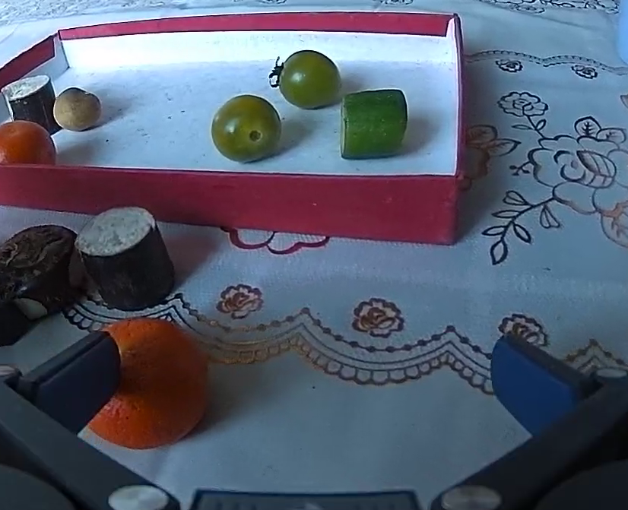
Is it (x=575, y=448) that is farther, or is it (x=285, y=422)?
(x=285, y=422)

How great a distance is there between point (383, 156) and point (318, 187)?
0.225 ft

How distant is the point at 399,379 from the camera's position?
180 mm

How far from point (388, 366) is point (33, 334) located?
0.449 ft

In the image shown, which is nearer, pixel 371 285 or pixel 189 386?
pixel 189 386

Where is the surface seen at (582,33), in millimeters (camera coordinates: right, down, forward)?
(216, -172, 389)

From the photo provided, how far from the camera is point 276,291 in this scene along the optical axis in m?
0.215

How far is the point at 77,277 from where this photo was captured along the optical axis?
8.56 inches

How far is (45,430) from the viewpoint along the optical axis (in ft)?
0.231

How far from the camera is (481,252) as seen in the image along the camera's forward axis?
0.220 metres

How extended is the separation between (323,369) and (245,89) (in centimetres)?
21.8

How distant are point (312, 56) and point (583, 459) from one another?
27.0cm

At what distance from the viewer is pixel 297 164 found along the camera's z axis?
0.274 metres

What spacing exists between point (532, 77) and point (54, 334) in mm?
309

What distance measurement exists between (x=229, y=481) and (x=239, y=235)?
4.47 inches

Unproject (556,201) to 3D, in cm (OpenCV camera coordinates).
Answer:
(10.9, -2.2, 23.8)

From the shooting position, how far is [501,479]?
6.3cm

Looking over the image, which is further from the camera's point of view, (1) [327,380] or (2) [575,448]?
(1) [327,380]

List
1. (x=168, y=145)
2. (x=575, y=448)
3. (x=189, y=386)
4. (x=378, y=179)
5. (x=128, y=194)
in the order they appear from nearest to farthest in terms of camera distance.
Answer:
1. (x=575, y=448)
2. (x=189, y=386)
3. (x=378, y=179)
4. (x=128, y=194)
5. (x=168, y=145)

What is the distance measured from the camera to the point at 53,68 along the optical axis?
0.396 m

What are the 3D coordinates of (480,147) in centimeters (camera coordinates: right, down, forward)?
(8.5, -5.4, 27.6)

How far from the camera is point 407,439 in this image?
0.535 feet

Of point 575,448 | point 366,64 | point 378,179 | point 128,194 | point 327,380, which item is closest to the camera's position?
point 575,448
